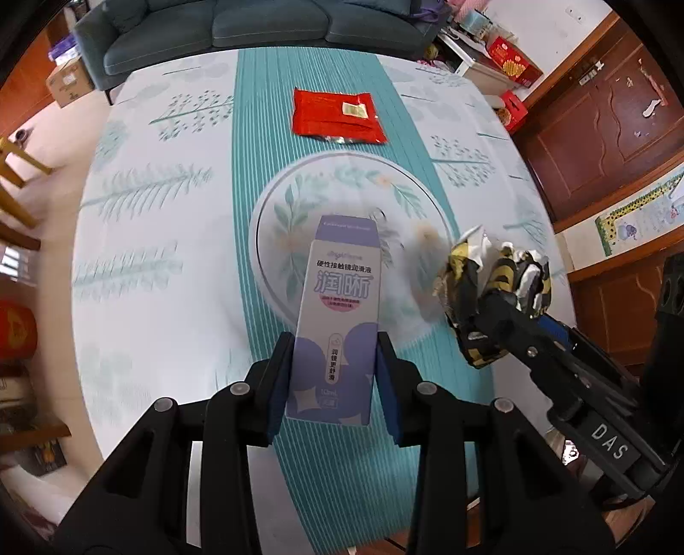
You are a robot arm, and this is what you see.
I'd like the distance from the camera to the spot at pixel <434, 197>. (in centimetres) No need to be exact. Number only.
27
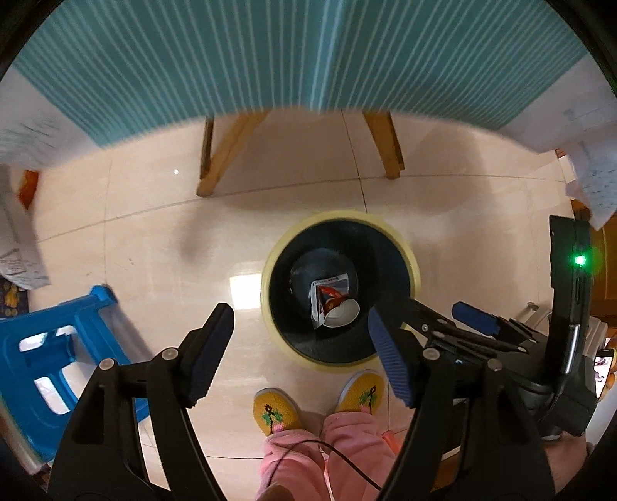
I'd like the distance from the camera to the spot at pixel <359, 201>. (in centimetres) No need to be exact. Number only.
58
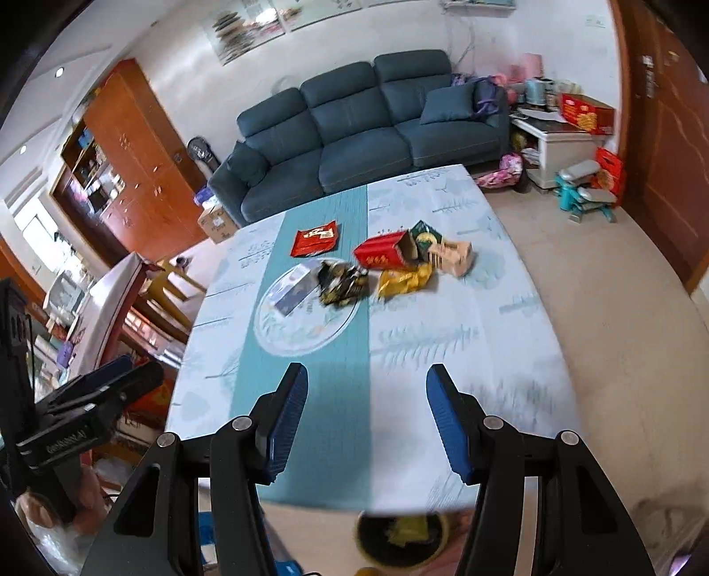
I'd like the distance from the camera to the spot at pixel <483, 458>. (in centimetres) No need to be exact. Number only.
7
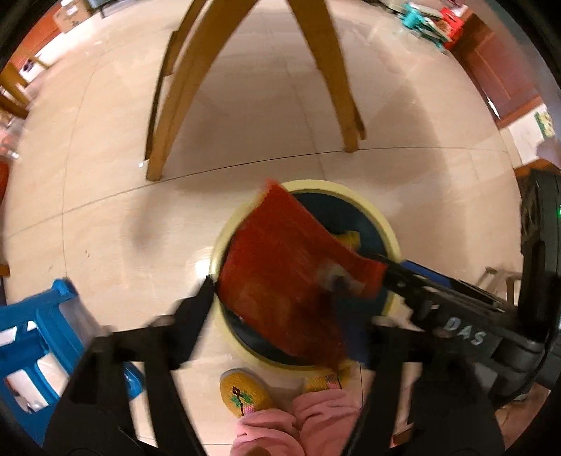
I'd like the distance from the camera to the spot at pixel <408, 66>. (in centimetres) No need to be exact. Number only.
67
